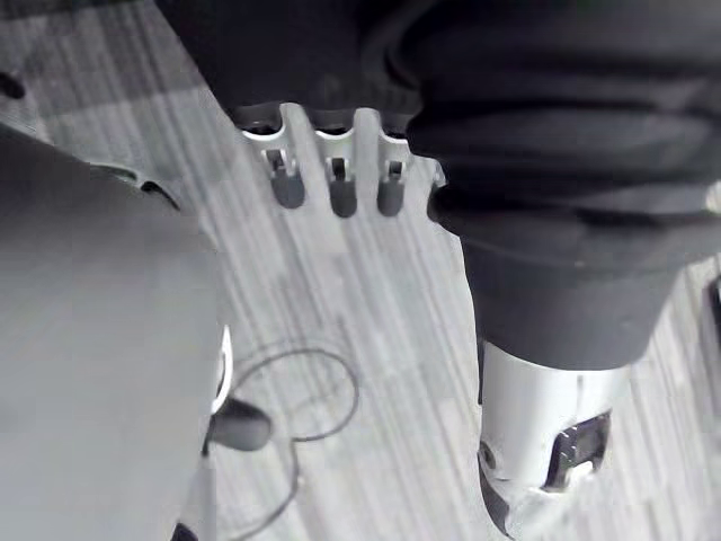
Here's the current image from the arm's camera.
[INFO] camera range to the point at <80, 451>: 10.2 centimetres
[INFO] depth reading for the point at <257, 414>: 54.5 centimetres
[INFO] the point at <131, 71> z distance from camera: 46.4 centimetres
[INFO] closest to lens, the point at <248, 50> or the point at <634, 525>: the point at <248, 50>
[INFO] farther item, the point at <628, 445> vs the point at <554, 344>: the point at <628, 445>
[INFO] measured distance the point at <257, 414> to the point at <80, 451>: 48.1 centimetres
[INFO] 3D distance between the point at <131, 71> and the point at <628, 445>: 108.1 centimetres
